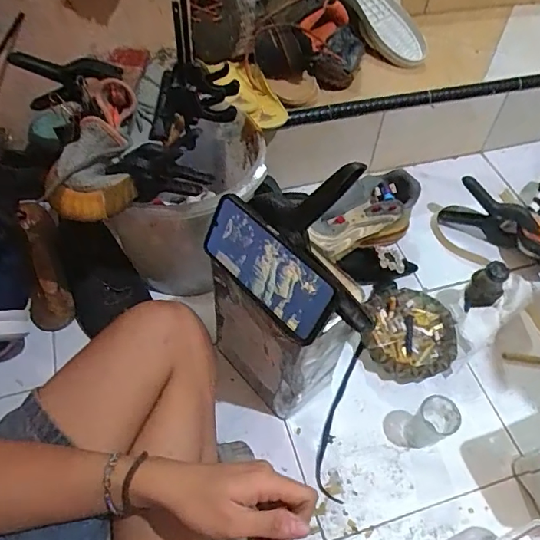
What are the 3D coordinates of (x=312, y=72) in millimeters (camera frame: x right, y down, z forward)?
(75, -350, 846)

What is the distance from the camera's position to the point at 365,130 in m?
0.897

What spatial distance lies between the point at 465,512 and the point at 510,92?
2.467ft

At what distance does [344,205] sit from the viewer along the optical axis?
76.3 centimetres

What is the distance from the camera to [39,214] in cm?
81.9

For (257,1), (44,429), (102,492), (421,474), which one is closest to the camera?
(102,492)

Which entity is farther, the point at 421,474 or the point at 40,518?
the point at 421,474

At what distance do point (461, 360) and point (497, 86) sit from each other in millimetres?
537

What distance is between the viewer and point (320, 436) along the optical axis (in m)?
0.660

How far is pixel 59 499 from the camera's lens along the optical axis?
39.9 cm

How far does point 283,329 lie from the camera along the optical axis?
0.494 meters

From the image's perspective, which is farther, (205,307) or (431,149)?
(431,149)

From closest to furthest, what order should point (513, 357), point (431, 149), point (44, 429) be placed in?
point (44, 429) → point (513, 357) → point (431, 149)

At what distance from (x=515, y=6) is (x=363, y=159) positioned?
56.7 centimetres

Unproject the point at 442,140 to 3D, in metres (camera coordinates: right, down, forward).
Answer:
(0.354, -0.264, 0.976)

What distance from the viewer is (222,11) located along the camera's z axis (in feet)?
2.731

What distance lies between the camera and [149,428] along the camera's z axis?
1.587 feet

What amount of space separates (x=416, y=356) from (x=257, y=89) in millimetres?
510

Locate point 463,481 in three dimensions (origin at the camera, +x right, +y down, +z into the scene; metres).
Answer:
(0.259, 0.283, 0.638)

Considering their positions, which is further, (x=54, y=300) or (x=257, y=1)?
(x=257, y=1)

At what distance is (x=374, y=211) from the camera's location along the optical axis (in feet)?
2.441

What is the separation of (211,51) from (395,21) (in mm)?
381

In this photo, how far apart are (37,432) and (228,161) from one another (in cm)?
49.0
